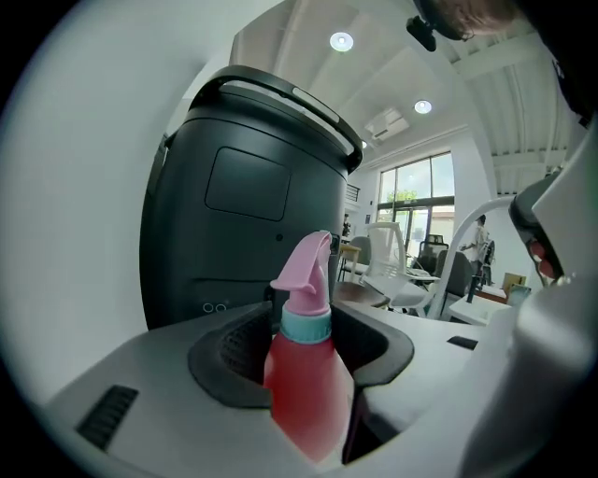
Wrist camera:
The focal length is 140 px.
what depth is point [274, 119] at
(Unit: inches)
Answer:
Roughly 10.0 in
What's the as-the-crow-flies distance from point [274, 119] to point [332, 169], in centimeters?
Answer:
Roughly 19.9 cm
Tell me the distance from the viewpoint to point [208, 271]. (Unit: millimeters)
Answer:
Roughly 239 mm
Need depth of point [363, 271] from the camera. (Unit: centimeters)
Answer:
Roughly 124.9 cm
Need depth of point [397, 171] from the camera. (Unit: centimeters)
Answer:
Roughly 490.1 cm
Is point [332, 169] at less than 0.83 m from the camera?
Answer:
Yes
